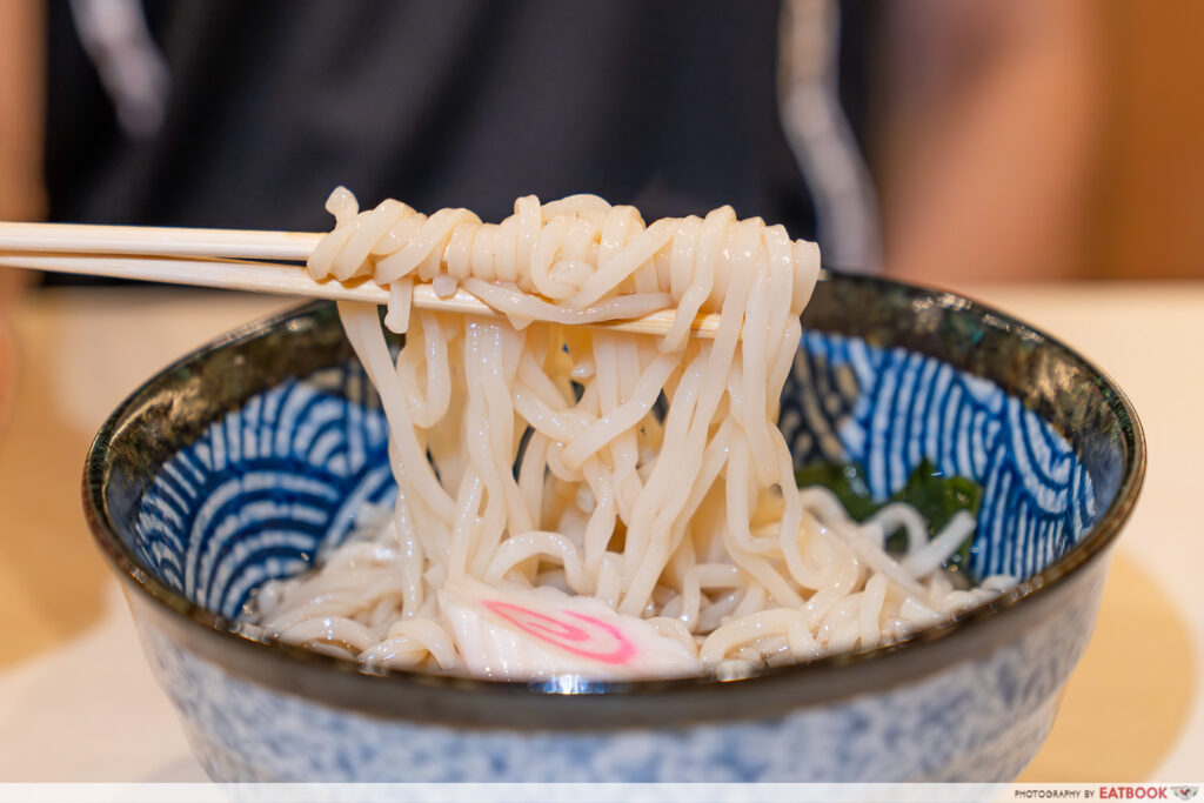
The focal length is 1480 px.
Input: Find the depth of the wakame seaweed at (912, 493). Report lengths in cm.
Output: roughly 30.1 cm
